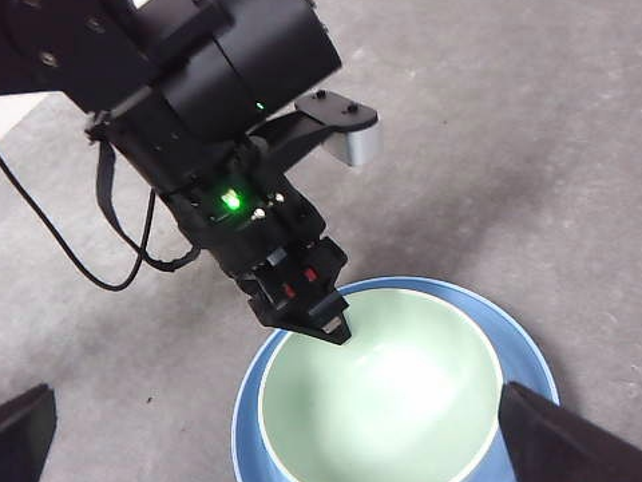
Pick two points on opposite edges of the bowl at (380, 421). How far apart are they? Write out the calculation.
Actual size ≈ 13.7 cm
Edge pixels: (279, 468), (486, 337)
Size in the image = √((486 − 279)² + (468 − 337)²) = 245 px
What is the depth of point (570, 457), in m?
0.096
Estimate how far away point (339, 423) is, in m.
0.378
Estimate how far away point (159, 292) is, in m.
0.527
